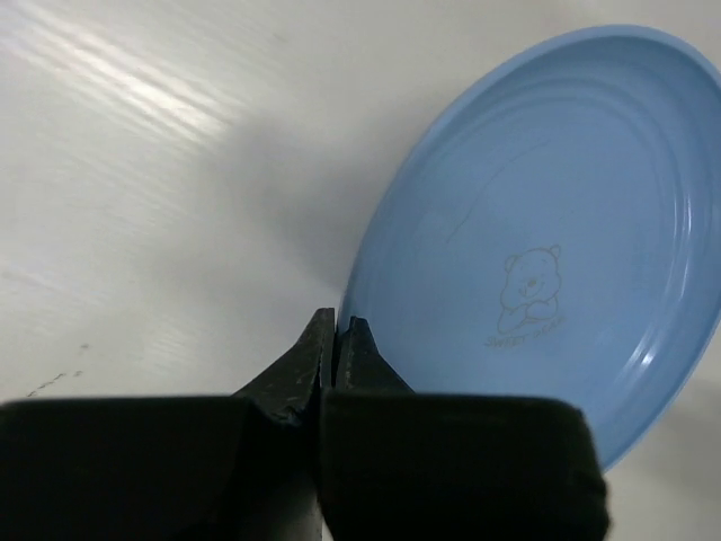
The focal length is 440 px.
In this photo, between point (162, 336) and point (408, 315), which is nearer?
point (408, 315)

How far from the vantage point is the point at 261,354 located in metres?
0.248

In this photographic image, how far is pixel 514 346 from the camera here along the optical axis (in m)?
0.190

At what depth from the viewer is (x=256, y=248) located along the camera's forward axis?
23.1 cm

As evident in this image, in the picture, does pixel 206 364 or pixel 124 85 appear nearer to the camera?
pixel 124 85

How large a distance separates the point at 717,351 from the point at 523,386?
0.258m

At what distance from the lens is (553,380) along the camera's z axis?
0.672 ft

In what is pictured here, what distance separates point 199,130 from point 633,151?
0.189m

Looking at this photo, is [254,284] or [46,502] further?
[254,284]

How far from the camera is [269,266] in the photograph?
0.235 m

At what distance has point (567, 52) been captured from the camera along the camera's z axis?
14.2 cm

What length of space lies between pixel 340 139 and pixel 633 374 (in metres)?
0.188

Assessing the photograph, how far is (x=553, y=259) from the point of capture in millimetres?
180

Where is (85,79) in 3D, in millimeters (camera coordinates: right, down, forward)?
(-121, -86, 193)

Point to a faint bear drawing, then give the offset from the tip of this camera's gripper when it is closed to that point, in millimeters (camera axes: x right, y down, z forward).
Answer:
(526, 295), offset (75, -8, 33)

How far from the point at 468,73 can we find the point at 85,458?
0.252 m

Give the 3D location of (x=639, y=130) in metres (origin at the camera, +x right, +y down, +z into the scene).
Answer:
(0.107, -0.056, 0.168)

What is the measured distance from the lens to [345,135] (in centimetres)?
22.8
